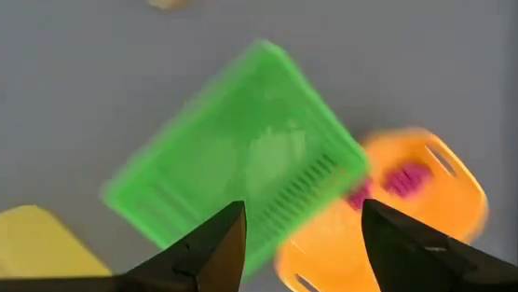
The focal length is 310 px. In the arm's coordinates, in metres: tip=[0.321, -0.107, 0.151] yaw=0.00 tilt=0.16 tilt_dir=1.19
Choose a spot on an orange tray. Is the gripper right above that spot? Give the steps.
Orange tray: pixel (324, 271)
Spot straight below the gripper: (275, 151)
Gap right in the picture ≈ 0.048 m
Gap up in the picture ≈ -0.116 m
Picture right, in the arm's axes = (cos(yaw), sin(yaw)) = (cos(0.00), sin(0.00)) = (1.000, 0.000)
Picture up, in the arm's axes = (-sin(yaw), cos(yaw)) = (0.000, 1.000)
Move = gap right * picture right + gap up * picture up = 0.048 * (1.000, 0.000) + (-0.116) * (0.000, 1.000) = (0.048, -0.116) m
Target = tip + move = (0.321, -0.107) + (0.048, -0.116) = (0.369, -0.223) m
Distance to move = sqrt(0.048^2 + (-0.116)^2) = 0.126 m
Lined up (within 0.02 m)? 0.126 >= 0.02, so no
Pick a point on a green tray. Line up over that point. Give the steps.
Green tray: pixel (255, 146)
Spot straight below the gripper: (275, 151)
Gap right in the picture ≈ -0.017 m
Gap up in the picture ≈ 0.005 m
Picture right, in the arm's axes = (cos(yaw), sin(yaw)) = (cos(0.00), sin(0.00)) = (1.000, 0.000)
Picture up, in the arm's axes = (-sin(yaw), cos(yaw)) = (0.000, 1.000)
Move = gap right * picture right + gap up * picture up = -0.017 * (1.000, 0.000) + 0.005 * (0.000, 1.000) = (-0.017, 0.005) m
Target = tip + move = (0.321, -0.107) + (-0.017, 0.005) = (0.304, -0.102) m
Distance to move = sqrt((-0.017)^2 + 0.005^2) = 0.018 m
Already lined up (within 0.02 m)? 0.018 < 0.02, so yes
